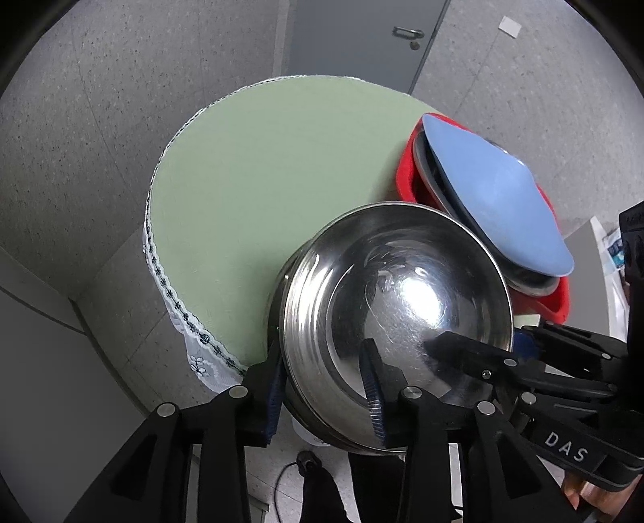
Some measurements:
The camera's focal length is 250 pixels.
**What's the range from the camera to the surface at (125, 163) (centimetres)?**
90.3cm

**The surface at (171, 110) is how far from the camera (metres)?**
0.942m

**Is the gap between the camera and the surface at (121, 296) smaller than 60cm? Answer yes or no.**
no

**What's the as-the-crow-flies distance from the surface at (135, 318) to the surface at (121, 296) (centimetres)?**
17.9cm

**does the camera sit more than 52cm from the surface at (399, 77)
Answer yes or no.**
yes

